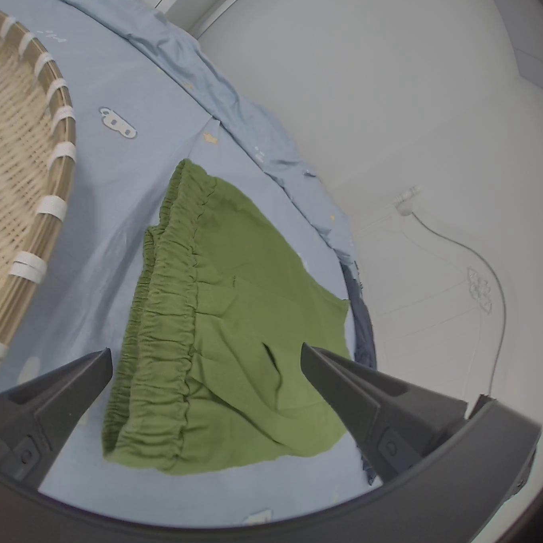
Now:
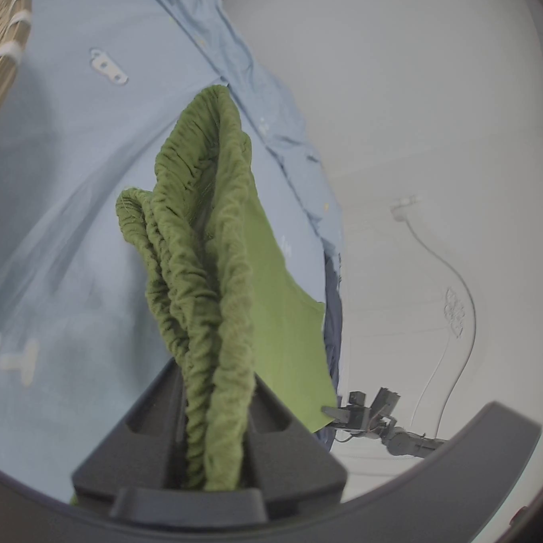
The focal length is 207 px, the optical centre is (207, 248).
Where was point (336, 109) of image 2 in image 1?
[321, 123]
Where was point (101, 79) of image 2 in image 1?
[115, 135]
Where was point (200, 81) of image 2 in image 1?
[195, 125]
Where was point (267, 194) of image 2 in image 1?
[275, 216]
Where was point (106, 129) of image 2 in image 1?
[128, 180]
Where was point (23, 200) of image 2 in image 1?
[68, 248]
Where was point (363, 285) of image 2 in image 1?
[384, 286]
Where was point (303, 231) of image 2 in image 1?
[315, 245]
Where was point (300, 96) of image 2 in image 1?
[285, 118]
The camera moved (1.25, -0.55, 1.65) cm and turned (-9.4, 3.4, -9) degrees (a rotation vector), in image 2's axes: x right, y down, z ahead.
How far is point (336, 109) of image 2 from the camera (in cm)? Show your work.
Match in image 1: (321, 123)
Lens distortion: too large to triangulate
Depth by eye ≈ 108.9 cm
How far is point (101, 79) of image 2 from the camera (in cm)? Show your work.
Match in image 1: (115, 135)
Lens distortion: too large to triangulate
Depth by eye ≈ 14.4 cm
